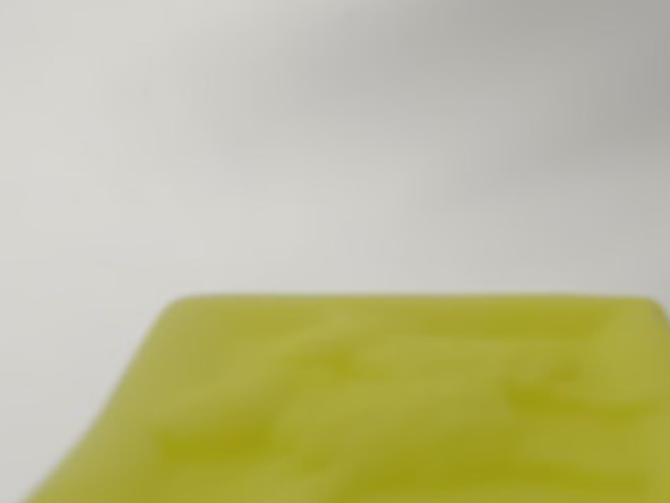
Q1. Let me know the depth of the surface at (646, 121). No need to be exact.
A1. 334 millimeters.

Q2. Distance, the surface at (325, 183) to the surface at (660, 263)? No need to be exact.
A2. 116 millimeters.

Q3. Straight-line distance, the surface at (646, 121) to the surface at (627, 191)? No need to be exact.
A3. 24 millimeters.

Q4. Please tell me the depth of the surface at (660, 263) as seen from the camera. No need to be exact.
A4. 346 millimeters.

